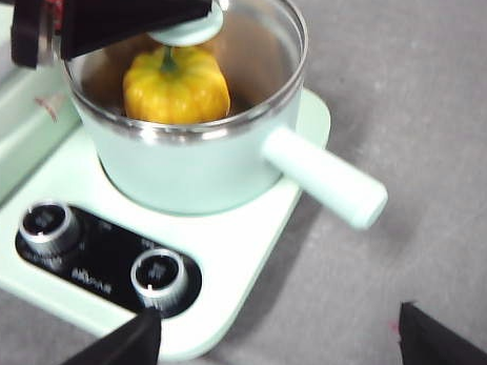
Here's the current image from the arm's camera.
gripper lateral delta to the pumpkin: left 7 cm
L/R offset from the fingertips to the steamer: left 5 cm
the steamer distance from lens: 28 cm
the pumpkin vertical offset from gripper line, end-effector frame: up 3 cm
